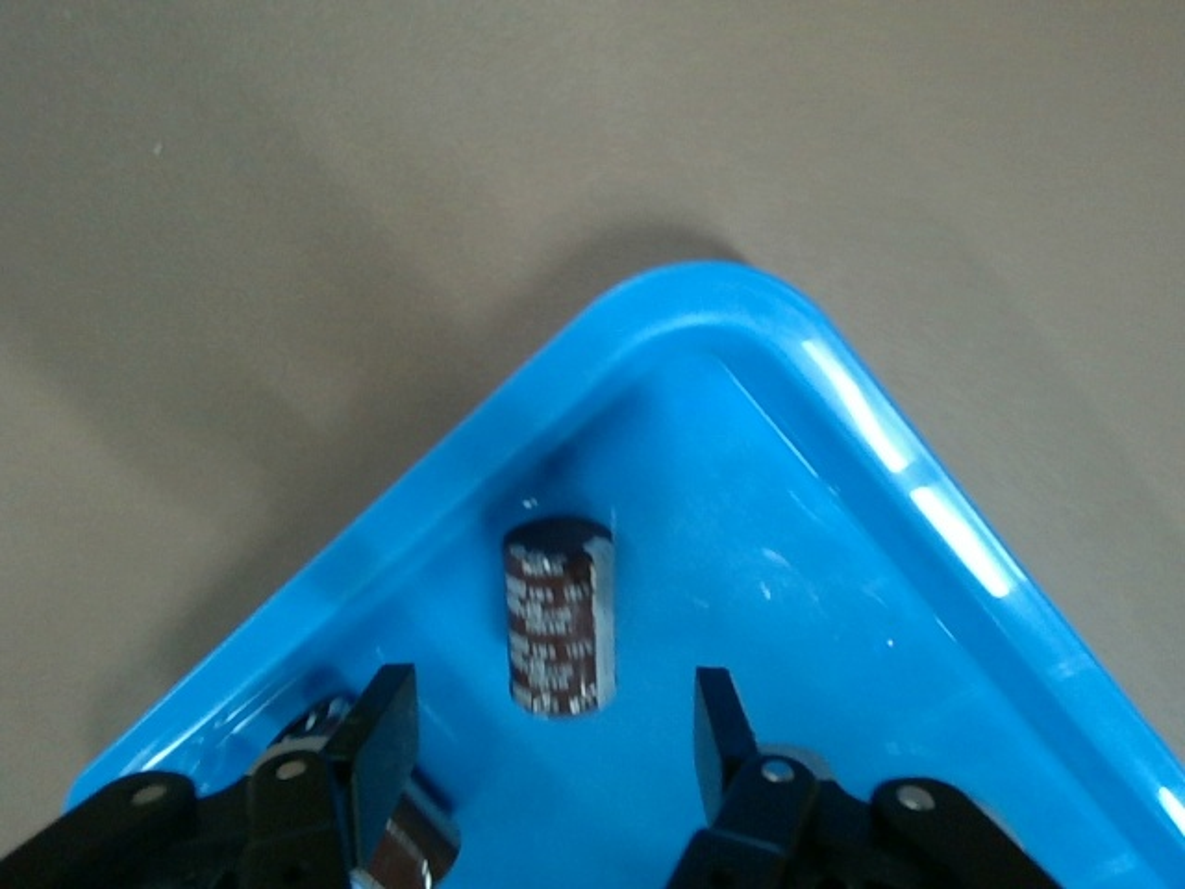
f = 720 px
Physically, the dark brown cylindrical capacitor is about 0.050 meters in length.
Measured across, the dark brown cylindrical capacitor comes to 0.025 meters.
